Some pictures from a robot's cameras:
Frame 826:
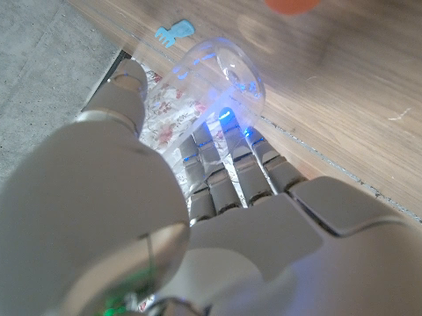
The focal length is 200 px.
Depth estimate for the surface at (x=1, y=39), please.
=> ~58 centimetres
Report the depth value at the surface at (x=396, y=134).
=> ~13 centimetres
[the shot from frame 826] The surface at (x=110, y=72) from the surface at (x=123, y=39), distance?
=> ~34 centimetres
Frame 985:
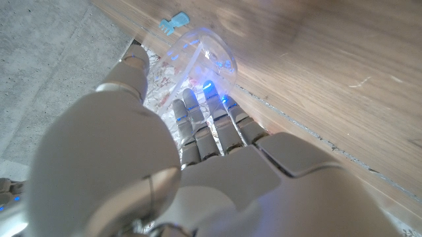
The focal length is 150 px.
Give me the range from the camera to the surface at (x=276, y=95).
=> ~23 centimetres
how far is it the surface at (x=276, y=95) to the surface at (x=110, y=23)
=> ~80 centimetres
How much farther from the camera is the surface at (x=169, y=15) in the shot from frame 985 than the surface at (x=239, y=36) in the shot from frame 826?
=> 6 centimetres
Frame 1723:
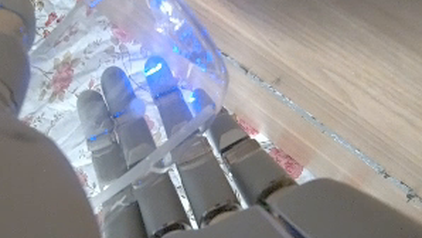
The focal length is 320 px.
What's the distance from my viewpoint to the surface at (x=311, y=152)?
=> ~41 centimetres
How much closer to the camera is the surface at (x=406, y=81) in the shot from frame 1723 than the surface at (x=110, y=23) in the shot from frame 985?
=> 52 centimetres
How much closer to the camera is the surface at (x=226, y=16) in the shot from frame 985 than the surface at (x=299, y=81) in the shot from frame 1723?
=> 10 centimetres
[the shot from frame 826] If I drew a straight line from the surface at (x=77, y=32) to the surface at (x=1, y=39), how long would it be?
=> ~19 centimetres
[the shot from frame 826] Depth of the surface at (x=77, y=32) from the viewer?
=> ~70 centimetres
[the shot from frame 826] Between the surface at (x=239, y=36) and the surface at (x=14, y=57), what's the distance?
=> ~76 centimetres
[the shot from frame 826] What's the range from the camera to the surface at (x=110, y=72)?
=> ~83 centimetres
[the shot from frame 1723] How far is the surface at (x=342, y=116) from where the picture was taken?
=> ~24 centimetres
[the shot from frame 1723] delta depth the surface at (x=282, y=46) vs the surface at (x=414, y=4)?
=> ~9 centimetres
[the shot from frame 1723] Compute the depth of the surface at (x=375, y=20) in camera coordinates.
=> ~14 centimetres
